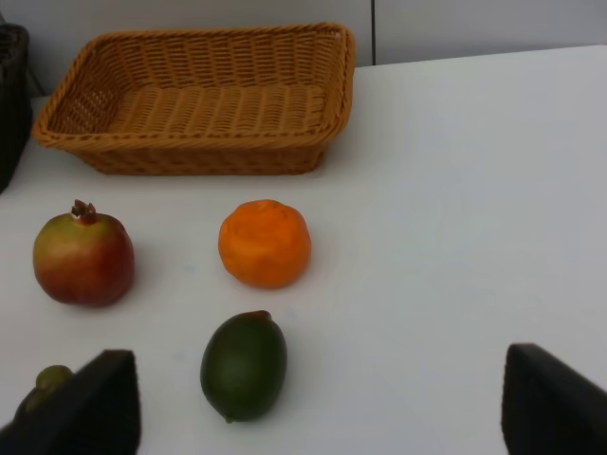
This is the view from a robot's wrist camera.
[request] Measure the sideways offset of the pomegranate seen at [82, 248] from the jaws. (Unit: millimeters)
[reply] left by 165
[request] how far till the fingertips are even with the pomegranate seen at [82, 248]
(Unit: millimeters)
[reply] 288
